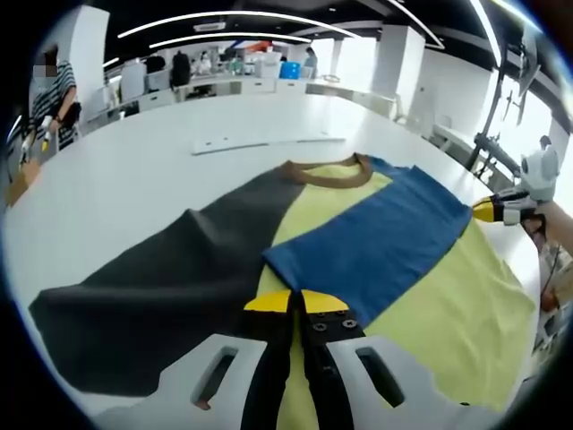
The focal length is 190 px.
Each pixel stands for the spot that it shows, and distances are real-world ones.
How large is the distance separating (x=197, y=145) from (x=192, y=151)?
2.4cm

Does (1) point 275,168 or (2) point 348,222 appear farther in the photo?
(1) point 275,168

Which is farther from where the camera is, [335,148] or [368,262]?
[335,148]

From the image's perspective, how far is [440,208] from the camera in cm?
22.1

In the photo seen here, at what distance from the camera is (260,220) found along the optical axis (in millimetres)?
172

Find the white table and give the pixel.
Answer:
[134,170]

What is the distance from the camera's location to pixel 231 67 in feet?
12.254

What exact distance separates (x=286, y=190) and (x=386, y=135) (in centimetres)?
40.5

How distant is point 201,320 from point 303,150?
0.271 meters

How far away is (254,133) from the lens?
33.5 cm

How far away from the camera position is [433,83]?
2556 mm

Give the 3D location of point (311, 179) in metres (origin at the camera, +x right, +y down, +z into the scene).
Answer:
(0.020, -0.039, 0.229)

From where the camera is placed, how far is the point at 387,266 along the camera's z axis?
148mm

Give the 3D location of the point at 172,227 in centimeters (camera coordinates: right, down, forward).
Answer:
(-11.4, 1.5, 15.0)

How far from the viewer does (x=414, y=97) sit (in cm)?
303.8

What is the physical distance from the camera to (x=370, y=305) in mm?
120

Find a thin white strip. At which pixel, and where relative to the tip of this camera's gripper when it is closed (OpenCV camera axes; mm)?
(269, 141), offset (-42, -174, 190)

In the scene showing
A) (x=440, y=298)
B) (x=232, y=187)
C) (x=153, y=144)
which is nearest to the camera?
(x=440, y=298)

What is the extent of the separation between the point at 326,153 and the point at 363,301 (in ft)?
0.793
